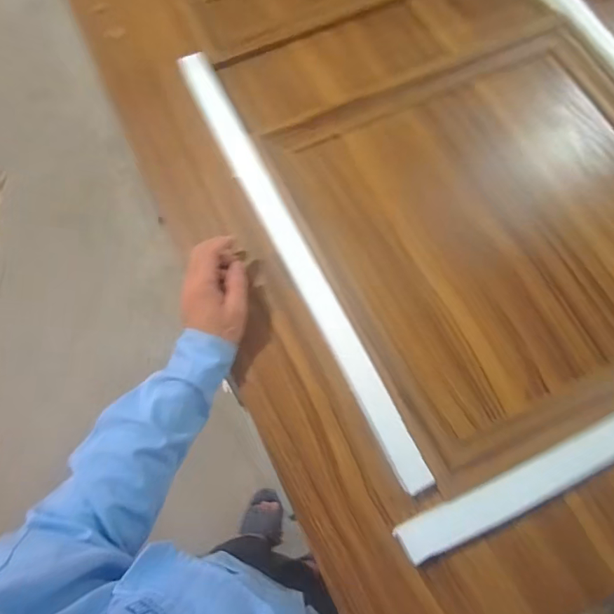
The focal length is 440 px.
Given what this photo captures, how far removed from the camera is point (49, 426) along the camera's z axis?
1373mm

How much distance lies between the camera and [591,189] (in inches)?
24.48

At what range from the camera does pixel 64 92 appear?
185.4 cm

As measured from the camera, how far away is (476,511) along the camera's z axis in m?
0.469

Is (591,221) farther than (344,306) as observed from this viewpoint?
Yes

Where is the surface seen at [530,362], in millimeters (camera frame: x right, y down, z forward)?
(264, 68, 538)

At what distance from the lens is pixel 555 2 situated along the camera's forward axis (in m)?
0.702

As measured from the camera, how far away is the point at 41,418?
136.4cm

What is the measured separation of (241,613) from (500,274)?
48.2 centimetres

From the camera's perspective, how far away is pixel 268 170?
58.9 cm

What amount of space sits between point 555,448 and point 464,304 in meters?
0.190

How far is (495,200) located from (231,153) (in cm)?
36.1

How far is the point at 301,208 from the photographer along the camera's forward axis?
0.572 meters

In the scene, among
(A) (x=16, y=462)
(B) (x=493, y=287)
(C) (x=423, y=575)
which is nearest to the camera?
(C) (x=423, y=575)

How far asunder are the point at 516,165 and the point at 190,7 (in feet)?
1.736

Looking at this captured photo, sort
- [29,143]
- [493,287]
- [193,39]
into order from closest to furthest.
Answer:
[493,287]
[193,39]
[29,143]

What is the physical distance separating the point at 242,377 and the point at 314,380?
0.281ft

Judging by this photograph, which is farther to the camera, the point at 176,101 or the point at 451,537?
the point at 176,101

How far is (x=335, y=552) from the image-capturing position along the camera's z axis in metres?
0.451

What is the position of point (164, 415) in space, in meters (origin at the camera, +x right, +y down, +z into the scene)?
(-0.150, 0.114, 0.441)

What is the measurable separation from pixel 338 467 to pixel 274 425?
0.085m

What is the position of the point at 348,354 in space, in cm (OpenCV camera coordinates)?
(4.7, 5.7, 51.6)

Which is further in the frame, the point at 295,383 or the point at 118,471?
the point at 295,383
